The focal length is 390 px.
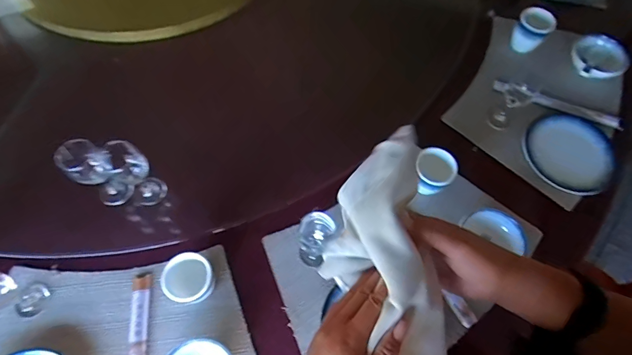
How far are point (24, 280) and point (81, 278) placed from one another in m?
0.086

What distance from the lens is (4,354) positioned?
59.2cm

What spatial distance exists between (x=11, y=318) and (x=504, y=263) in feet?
2.367

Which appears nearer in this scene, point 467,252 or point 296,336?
point 467,252

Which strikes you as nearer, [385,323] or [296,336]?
[385,323]

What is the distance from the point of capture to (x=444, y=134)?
0.819 meters

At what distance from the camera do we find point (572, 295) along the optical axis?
1.151 feet

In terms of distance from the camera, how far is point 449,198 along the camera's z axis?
0.714 metres

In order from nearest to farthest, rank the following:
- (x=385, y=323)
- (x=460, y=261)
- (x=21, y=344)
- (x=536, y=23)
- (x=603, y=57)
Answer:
(x=385, y=323) → (x=460, y=261) → (x=21, y=344) → (x=536, y=23) → (x=603, y=57)

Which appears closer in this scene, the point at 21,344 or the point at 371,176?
the point at 371,176

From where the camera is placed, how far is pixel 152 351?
607mm

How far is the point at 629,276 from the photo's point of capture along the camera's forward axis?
4.995 feet

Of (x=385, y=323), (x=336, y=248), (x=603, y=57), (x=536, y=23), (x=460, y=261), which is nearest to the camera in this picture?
(x=385, y=323)

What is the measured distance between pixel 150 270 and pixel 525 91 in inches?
30.11

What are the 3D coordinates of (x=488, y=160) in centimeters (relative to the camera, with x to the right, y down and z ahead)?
(34.5, -3.4, 77.4)

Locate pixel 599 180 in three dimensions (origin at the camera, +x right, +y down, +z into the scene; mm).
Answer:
(541, 6, 738)

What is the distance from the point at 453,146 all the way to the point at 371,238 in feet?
1.815

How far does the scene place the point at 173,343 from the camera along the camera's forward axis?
61.5 centimetres

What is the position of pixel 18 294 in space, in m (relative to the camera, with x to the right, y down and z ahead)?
(-0.482, 0.189, 0.627)

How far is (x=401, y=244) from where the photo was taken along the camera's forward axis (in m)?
0.324

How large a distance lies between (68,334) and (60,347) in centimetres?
2.0

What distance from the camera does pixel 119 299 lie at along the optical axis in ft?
2.109

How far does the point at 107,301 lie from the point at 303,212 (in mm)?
355
